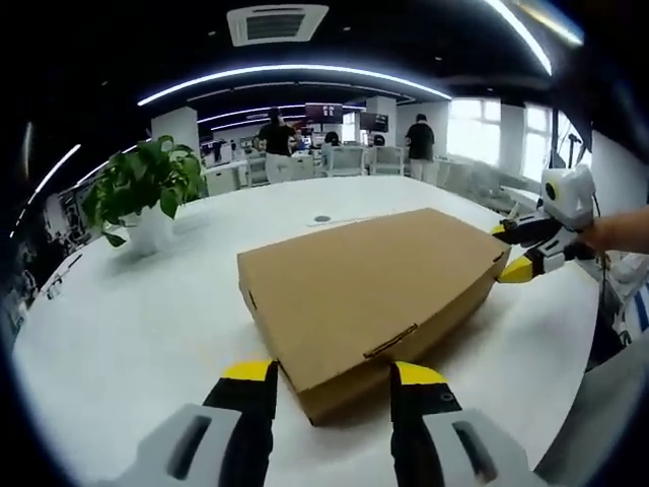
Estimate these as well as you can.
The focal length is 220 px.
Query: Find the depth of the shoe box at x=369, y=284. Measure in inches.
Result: 6
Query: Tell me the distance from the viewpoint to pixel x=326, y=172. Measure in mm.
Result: 2525
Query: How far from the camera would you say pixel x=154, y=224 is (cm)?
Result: 38
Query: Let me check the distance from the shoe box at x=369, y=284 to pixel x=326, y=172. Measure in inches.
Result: 105
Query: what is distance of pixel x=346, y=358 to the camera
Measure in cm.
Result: 10
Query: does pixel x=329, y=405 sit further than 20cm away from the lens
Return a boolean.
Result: false
